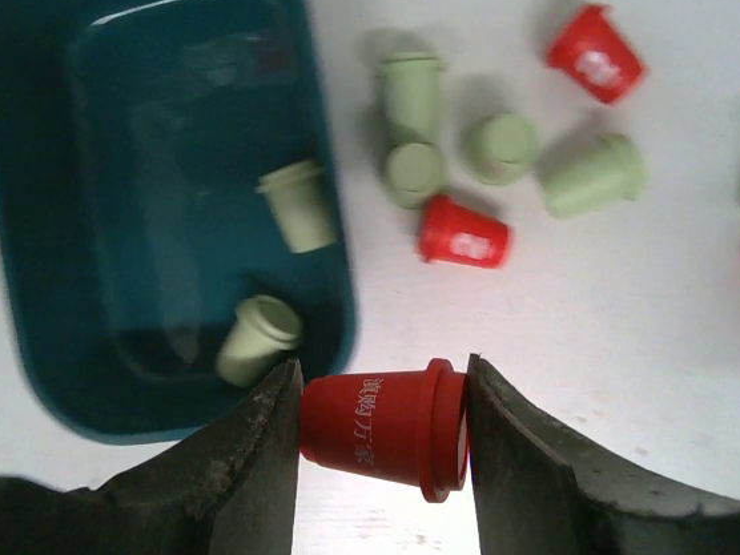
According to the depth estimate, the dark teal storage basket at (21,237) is 245 millimeters from the camera.
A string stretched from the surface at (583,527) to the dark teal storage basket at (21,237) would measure 271 millimeters.
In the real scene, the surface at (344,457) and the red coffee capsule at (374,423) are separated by 13 millimeters, point to point.
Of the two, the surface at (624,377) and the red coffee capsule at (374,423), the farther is the surface at (624,377).
